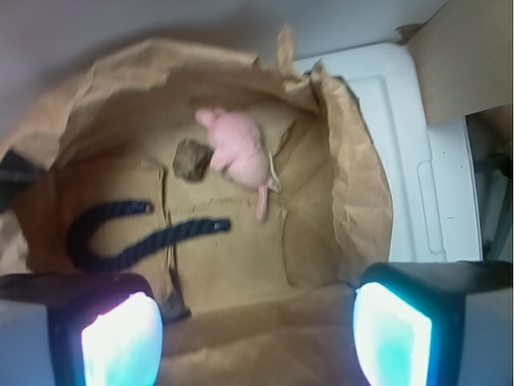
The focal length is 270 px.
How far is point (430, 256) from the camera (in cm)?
23.6
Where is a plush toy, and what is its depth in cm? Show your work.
Position in the image: (234, 137)
Edge pixels: (215, 169), (266, 154)
Size in pixels = √((266 - 215)² + (169 - 154)²) = 53 px
Actual size ≈ 4.3 cm
Depth = focal length · actual size / size in pixels = 270 · 4.3 / 53 = 21.9 cm
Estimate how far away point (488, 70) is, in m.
0.146
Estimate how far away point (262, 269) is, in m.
0.251
